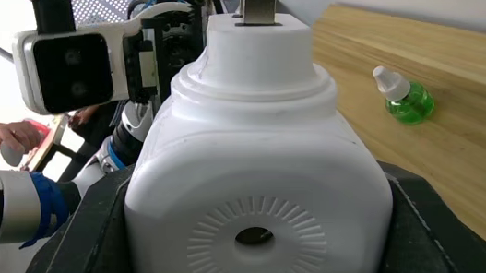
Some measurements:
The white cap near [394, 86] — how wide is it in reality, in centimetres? 2.5
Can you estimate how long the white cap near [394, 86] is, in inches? 1.8
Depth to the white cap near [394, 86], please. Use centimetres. 38.6
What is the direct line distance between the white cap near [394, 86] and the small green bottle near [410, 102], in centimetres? 3.3
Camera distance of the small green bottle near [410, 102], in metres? 0.398
